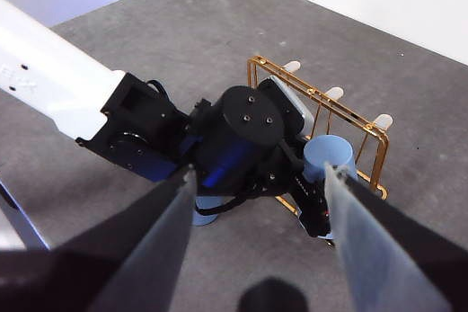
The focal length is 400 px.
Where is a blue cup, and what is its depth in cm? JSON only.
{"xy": [331, 148], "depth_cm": 37.7}
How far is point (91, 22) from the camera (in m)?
0.93
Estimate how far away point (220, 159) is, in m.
0.34
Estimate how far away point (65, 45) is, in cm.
33.3
